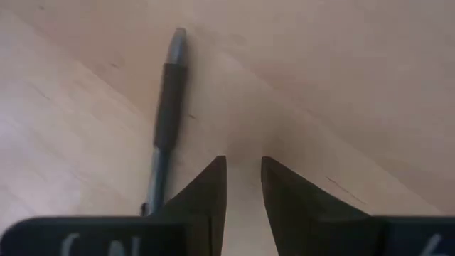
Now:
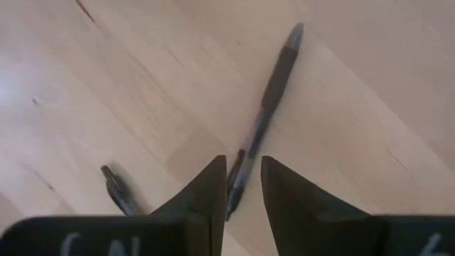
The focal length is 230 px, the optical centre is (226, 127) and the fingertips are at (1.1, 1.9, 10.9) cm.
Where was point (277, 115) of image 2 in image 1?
[182, 152]
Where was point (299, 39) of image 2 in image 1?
[185, 50]
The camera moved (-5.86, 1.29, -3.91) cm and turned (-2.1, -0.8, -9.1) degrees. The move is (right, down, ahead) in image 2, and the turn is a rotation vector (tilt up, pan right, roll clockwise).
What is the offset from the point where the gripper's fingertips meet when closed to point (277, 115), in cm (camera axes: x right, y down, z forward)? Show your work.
Same point in image 1: (182, 152)
Lens distortion: small
Without the rotation = (182, 152) rotated by (2.1, 0.8, 9.1) degrees = (183, 137)
Disparity in x = 183 − 277 = -94 px
Pixels from centre = 183 − 226 = -43 px
Depth = (focal length × move right − pixels from centre × move ahead) / disparity = (230 × (-5.86) − (-43) × (-3.91)) / (-94) = (-1347.8 − 168.13) / (-94) = -1515.93 / (-94) = 16.1 cm
Right of the camera = (x − centre x) × depth / focal length = (277 − 226) × 16.1 / 230 = 3.6 cm
Down from the camera = (y − centre y) × depth / focal length = (115 − 127) × 16.1 / 230 = -0.8 cm
From the fingertips = (right, down, depth) − fingertips = (3.6, -0.8, 16.1) − (1.1, 1.9, 10.9) = (2.5, -2.7, 5.2) cm
Between the fingers? no
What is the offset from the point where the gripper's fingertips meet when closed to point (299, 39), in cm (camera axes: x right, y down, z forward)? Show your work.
Same point in image 1: (185, 50)
Lens distortion: small
Without the rotation = (185, 50) rotated by (2.1, 0.8, 9.1) degrees = (201, 35)
Disparity in x = 201 − 299 = -98 px
Pixels from centre = 201 − 226 = -25 px
Depth = (focal length × move right − pixels from centre × move ahead) / disparity = (230 × (-5.86) − (-25) × (-3.91)) / (-98) = (-1347.8 − 97.75) / (-98) = -1445.55 / (-98) = 14.8 cm
Right of the camera = (x − centre x) × depth / focal length = (299 − 226) × 14.8 / 230 = 4.7 cm
Down from the camera = (y − centre y) × depth / focal length = (39 − 127) × 14.8 / 230 = -5.7 cm
From the fingertips = (right, down, depth) − fingertips = (4.7, -5.7, 14.8) − (1.1, 1.9, 10.9) = (3.6, -7.6, 3.9) cm
Between the fingers? no
